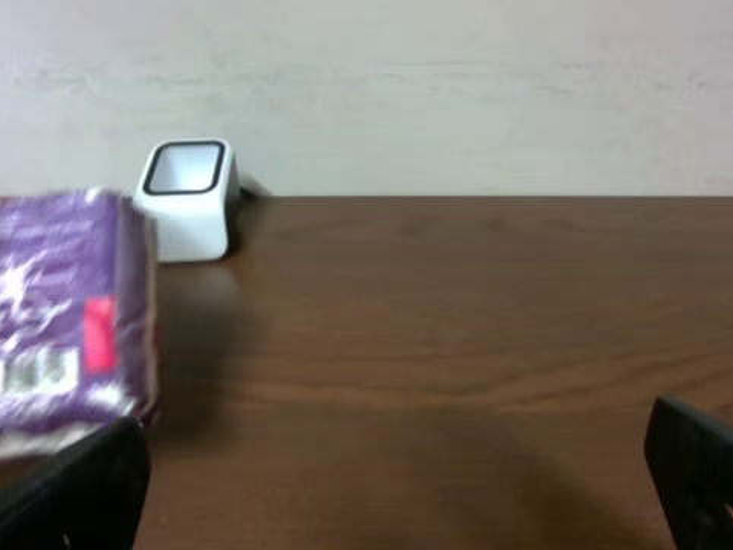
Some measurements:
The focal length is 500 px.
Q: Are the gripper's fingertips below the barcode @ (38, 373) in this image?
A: yes
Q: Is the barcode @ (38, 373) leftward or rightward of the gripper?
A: left
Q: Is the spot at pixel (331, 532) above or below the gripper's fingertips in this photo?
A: below
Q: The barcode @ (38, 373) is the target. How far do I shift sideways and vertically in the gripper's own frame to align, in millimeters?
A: left by 160 mm / down by 65 mm
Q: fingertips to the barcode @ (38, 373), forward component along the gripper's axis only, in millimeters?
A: 114 mm
